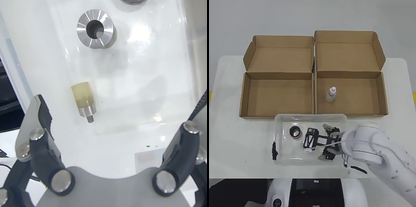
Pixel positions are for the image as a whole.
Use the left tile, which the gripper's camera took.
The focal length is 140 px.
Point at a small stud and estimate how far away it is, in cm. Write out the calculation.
Location: (83, 101)
Opposite edges: (79, 83), (92, 122)
Size in the image = √((92 - 79)² + (122 - 83)²) = 41 px
Actual size ≈ 6.5 cm
Distance = focal length · actual size / size in the image = 140 · 6.5 / 41 = 22.2 cm
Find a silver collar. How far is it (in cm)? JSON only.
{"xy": [96, 29], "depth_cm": 15.1}
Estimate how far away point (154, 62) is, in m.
0.195
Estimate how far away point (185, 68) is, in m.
0.193
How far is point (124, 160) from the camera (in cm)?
24.5
